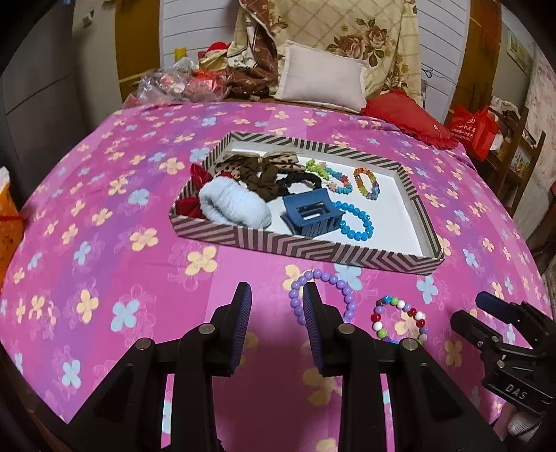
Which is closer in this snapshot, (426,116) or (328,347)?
(328,347)

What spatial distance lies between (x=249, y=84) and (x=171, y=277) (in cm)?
82.6

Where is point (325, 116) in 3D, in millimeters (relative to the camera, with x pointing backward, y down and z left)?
(-557, -346, -140)

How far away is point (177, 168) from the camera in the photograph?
32.8 cm

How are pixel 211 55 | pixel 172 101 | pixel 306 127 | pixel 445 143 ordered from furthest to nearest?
pixel 211 55
pixel 172 101
pixel 445 143
pixel 306 127

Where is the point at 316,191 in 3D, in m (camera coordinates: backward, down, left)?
(-0.263, -0.054, -0.048)

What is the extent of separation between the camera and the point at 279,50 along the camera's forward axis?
28.94 inches

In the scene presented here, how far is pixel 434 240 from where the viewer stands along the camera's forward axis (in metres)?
0.228

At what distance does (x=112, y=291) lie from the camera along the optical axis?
0.182 m

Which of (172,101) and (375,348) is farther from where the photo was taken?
(172,101)

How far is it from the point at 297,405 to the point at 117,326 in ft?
0.620

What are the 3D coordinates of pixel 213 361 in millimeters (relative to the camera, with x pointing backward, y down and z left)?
(-64, 45, 23)

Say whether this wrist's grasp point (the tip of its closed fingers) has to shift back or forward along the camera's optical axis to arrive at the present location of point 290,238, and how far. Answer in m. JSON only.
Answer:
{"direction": "forward", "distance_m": 0.077}

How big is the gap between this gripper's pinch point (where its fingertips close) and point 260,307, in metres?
0.075

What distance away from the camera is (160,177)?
314mm

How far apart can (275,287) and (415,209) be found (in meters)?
0.248

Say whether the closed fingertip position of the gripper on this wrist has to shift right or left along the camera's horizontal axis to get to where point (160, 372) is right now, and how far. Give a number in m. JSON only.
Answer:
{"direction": "left", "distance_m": 0.045}

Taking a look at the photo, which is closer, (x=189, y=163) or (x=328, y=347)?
(x=328, y=347)

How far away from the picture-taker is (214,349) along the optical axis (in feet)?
0.229

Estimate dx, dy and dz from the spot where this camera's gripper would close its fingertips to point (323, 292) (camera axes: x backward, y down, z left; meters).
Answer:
(-0.080, 0.025, -0.047)

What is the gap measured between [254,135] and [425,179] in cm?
38.7

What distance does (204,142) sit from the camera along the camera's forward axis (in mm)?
405

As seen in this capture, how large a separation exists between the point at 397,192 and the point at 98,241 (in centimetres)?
49.0

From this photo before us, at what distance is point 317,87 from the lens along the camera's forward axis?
74.3 centimetres

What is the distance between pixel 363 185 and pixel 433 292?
204 mm

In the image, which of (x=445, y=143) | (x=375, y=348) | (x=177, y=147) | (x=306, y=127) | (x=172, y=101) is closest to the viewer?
(x=375, y=348)

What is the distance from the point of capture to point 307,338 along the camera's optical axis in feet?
0.583
